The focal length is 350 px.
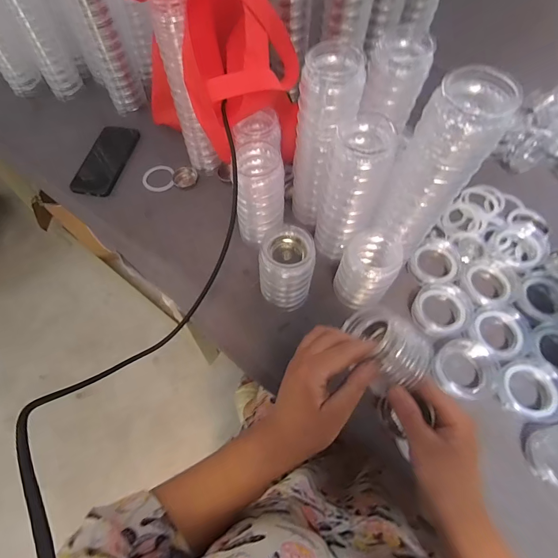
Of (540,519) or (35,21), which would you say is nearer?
(540,519)

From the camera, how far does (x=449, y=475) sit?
302 millimetres

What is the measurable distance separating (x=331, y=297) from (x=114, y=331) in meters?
0.961

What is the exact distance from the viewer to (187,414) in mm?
1101

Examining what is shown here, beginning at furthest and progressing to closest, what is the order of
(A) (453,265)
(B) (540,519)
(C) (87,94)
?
1. (C) (87,94)
2. (A) (453,265)
3. (B) (540,519)

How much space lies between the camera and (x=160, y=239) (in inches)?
22.15

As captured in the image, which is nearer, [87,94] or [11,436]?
[87,94]

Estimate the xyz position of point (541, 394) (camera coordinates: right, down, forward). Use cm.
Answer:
(31.3, 13.7, 47.1)

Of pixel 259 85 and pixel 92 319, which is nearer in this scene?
pixel 259 85

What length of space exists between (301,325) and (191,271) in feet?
0.625

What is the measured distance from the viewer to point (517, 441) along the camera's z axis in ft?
1.478

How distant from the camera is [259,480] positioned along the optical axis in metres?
0.299

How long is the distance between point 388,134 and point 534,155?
414mm

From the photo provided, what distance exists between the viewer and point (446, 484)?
30.2 centimetres

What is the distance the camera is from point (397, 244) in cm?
43.7

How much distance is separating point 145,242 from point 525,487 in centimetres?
58.4

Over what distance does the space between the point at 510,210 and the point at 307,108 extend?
1.261 feet

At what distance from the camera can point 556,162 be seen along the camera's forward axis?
625 millimetres

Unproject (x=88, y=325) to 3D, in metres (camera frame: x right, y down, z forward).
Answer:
(-0.685, 0.165, 1.197)

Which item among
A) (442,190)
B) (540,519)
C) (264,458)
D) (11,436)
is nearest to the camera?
(264,458)

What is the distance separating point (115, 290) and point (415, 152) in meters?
1.164

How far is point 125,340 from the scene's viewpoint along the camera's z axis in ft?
3.945

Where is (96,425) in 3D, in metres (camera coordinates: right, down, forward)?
(-0.561, 0.443, 1.042)
